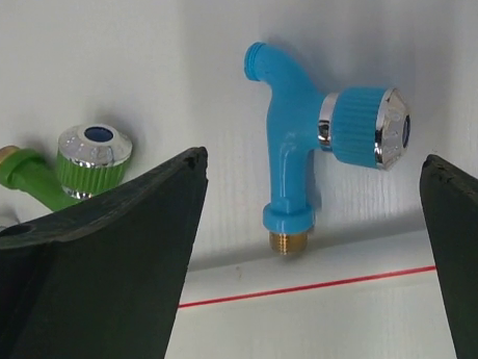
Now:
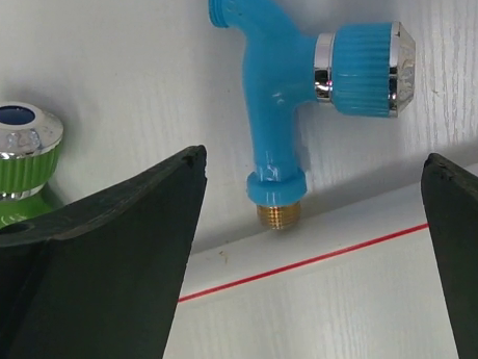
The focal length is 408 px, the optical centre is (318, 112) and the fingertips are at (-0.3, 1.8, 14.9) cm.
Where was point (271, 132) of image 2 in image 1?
[285, 171]
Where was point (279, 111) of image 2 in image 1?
[292, 154]
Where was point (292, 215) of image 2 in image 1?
[298, 244]
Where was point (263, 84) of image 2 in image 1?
[281, 130]
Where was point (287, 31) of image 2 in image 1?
[305, 89]
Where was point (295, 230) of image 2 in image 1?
[302, 258]
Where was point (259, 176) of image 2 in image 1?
[273, 206]
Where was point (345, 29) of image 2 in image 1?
[347, 91]
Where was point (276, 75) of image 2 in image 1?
[293, 123]
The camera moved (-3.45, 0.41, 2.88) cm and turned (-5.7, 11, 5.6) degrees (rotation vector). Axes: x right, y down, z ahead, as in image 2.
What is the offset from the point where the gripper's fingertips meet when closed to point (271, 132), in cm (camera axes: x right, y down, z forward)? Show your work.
Same point in image 1: (285, 171)
Lens distortion: small
Without the rotation = (285, 171) rotated by (5.7, -11, -5.6) degrees = (209, 138)
Shift in x = 209 - 271 = -62 px
Pixels from centre = 209 - 318 = -109 px
Depth = (focal length × move right - pixels from centre × move ahead) / shift = (408 × (-3.45) - (-109) × 2.88) / (-62) = (-1407.6 - (-313.92)) / (-62) = -1093.68 / (-62) = 17.6 cm
Right of the camera = (x - centre x) × depth / focal length = (271 - 318) × 17.6 / 408 = -2.0 cm
Down from the camera = (y - centre y) × depth / focal length = (132 - 112) × 17.6 / 408 = 0.9 cm
Offset = (right, down, depth) - fingertips = (-2.0, 0.9, 17.6) - (-0.3, 1.8, 14.9) = (-1.7, -0.9, 2.7) cm
Between the fingers? no
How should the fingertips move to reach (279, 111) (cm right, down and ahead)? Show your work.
Same point in image 1: (292, 154)
Lens distortion: small
Without the rotation = (292, 154) rotated by (5.7, -11, -5.6) degrees = (214, 120)
Shift in x = 214 - 279 = -65 px
Pixels from centre = 214 - 318 = -104 px
Depth = (focal length × move right - pixels from centre × move ahead) / shift = (408 × (-3.45) - (-104) × 2.88) / (-65) = (-1407.6 - (-299.52)) / (-65) = -1108.08 / (-65) = 17.0 cm
Right of the camera = (x - centre x) × depth / focal length = (279 - 318) × 17.0 / 408 = -1.6 cm
Down from the camera = (y - centre y) × depth / focal length = (111 - 112) × 17.0 / 408 = 0.0 cm
Offset = (right, down, depth) - fingertips = (-1.6, 0.0, 17.0) - (-0.3, 1.8, 14.9) = (-1.3, -1.8, 2.1) cm
Between the fingers? no
